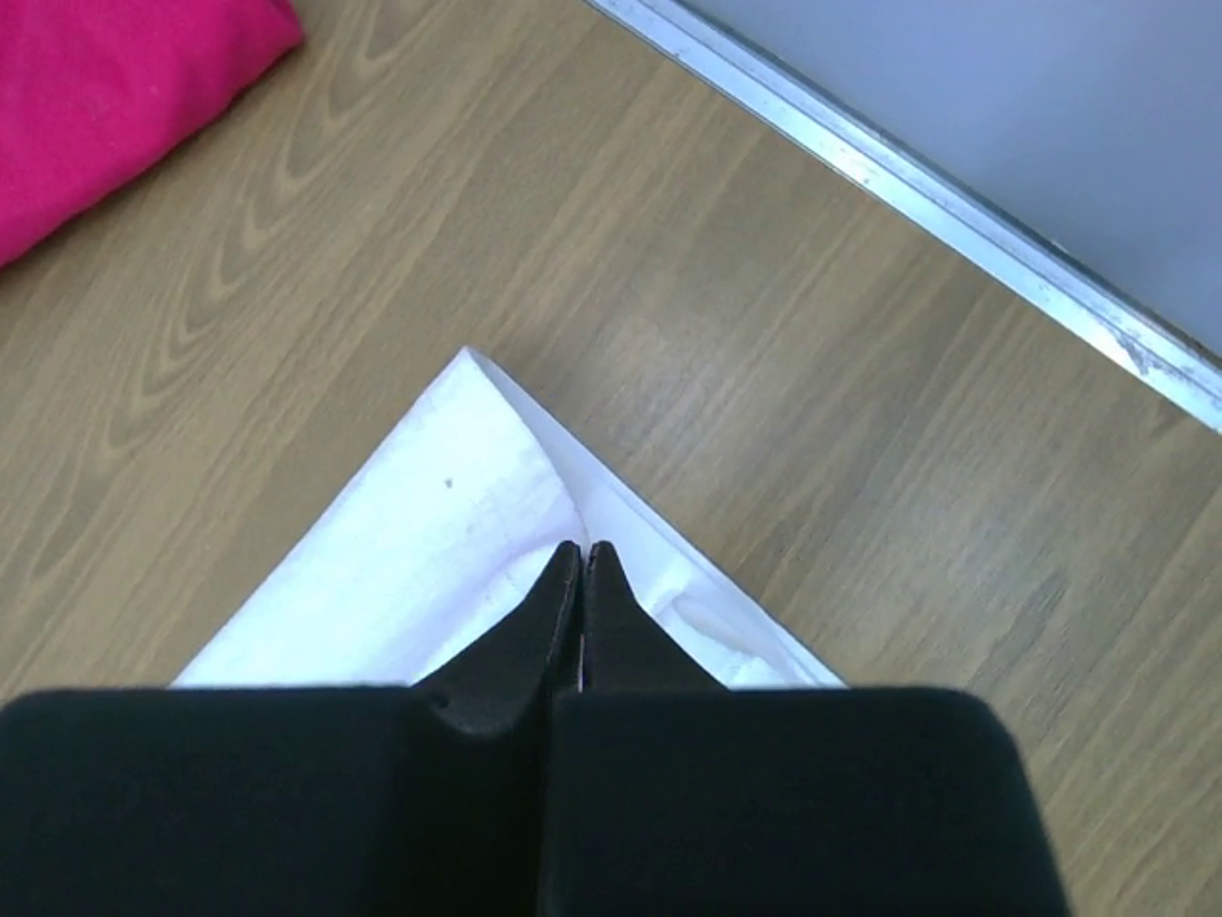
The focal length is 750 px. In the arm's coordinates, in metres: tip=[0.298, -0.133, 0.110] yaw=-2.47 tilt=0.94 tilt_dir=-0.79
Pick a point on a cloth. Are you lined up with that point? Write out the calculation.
Cloth: pixel (107, 81)
Where the gripper would land if lowered vertically: (642, 540)
Error right in the picture ≈ -0.172 m
Error up in the picture ≈ 0.153 m
Picture right, in the arm's axes = (cos(yaw), sin(yaw)) = (cos(-2.47), sin(-2.47)) = (-0.783, -0.622)
Picture up, in the arm's axes = (-sin(yaw), cos(yaw)) = (0.622, -0.783)
Move = error right * picture right + error up * picture up = -0.172 * (-0.783, -0.622) + 0.153 * (0.622, -0.783) = (0.230, -0.013) m
Goal = tip + move = (0.298, -0.133) + (0.230, -0.013) = (0.528, -0.146) m
Distance to move = sqrt(0.230^2 + (-0.013)^2) = 0.230 m
Lined up (within 0.02 m)? 0.230 >= 0.02, so no
